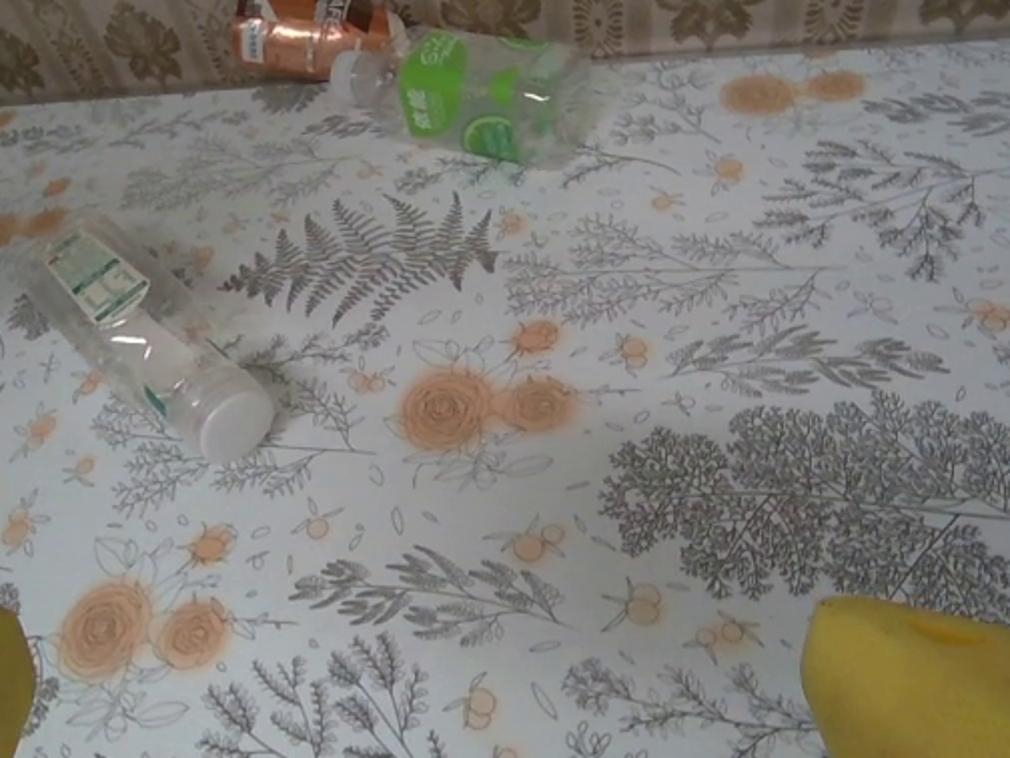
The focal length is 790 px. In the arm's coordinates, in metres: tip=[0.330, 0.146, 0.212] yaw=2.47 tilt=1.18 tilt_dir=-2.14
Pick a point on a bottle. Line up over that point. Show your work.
Bottle: pixel (95, 283)
Going straight down, the gripper lands: below the image
Gap right in the image ≈ -0.184 m
Gap up in the image ≈ 0.238 m
Image right, in the arm's axes = (cos(yaw), sin(yaw)) = (cos(2.47), sin(2.47)) = (-0.783, 0.622)
Image up, in the arm's axes = (-sin(yaw), cos(yaw)) = (-0.622, -0.783)
Move = gap right · image right + gap up · image up = -0.184 · (-0.783, 0.622) + 0.238 · (-0.622, -0.783) = (-0.004, -0.301) m
Target = tip + move = (0.330, 0.146) + (-0.004, -0.301) = (0.326, -0.155) m
Length of the move = √((-0.004)² + (-0.301)²) = 0.301 m
Already lined up (within 0.02 m)? 0.301 ≥ 0.02, so no
